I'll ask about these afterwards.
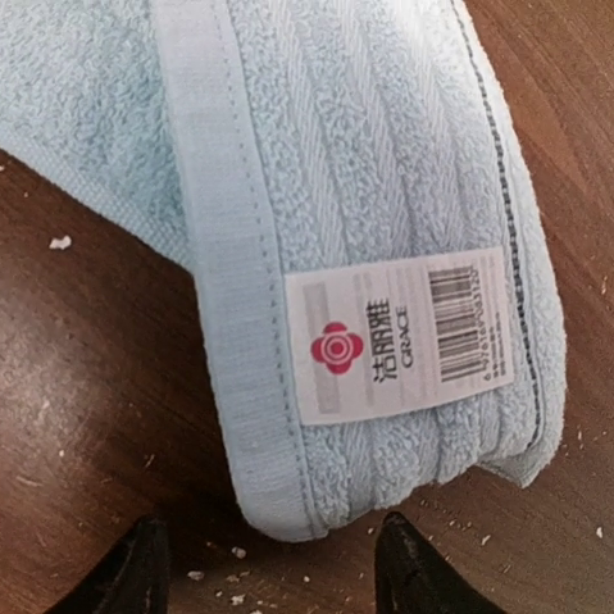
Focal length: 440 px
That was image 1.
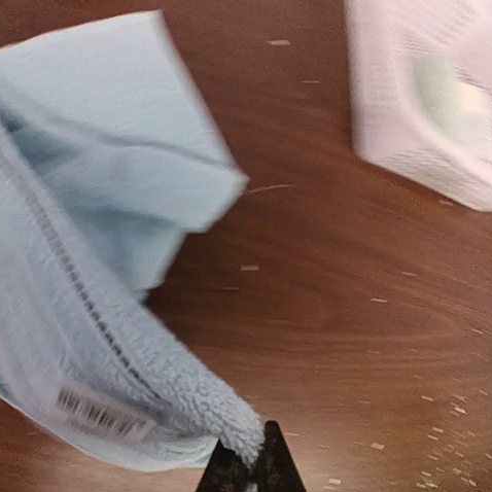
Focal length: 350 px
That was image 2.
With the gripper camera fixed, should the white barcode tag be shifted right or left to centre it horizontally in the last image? right
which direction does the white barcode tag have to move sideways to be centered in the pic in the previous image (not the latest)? left
